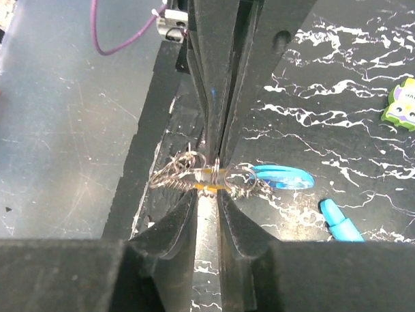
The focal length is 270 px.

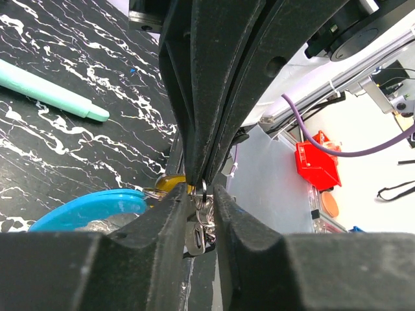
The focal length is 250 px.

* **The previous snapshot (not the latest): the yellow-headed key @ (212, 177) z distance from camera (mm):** 167
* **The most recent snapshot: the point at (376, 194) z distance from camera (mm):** 2175
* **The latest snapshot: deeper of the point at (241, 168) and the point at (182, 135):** point at (241, 168)
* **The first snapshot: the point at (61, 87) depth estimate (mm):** 545
